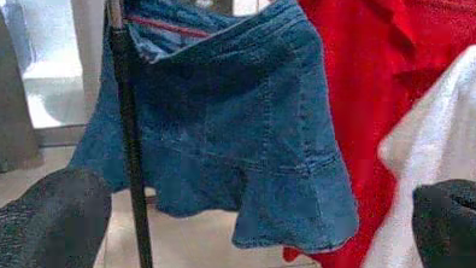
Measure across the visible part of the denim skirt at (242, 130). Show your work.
True size ≈ 30.5 cm
Opposite edges: (229, 17), (256, 246)
Apparent size = sqrt((256 - 229)^2 + (246 - 17)^2) = 231 px
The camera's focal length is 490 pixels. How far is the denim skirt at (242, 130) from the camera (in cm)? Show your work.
Depth = focal length * true size / apparent size = 490 * 30.5 / 231 = 64.7 cm
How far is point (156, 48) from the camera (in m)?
0.643
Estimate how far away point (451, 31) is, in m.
0.639
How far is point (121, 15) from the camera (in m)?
0.595
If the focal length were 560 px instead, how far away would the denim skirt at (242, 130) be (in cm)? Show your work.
Depth = focal length * true size / apparent size = 560 * 30.5 / 231 = 73.9 cm
